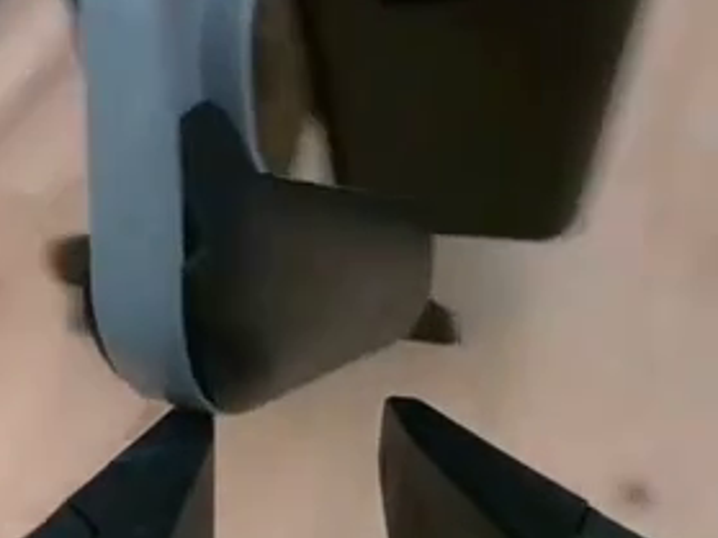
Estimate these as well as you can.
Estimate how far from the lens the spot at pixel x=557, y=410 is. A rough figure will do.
Around 25 cm
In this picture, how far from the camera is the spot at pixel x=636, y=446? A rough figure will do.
Around 25 cm
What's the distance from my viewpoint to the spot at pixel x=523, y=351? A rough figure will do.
Around 27 cm
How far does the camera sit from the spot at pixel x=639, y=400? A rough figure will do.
Around 26 cm
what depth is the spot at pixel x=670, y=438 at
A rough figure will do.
Around 25 cm
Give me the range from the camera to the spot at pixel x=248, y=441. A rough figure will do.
Around 25 cm
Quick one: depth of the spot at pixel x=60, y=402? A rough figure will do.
Around 25 cm
